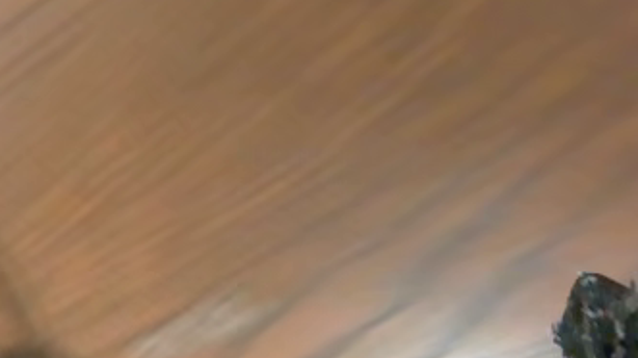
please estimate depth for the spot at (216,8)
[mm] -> 252 millimetres.
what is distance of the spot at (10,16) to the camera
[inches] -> 11.6 inches.
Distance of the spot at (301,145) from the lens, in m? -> 0.248 metres.
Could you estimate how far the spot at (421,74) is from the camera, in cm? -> 22.7 centimetres.
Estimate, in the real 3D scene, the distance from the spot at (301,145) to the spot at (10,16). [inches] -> 6.7 inches.
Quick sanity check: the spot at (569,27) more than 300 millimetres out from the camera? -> No.
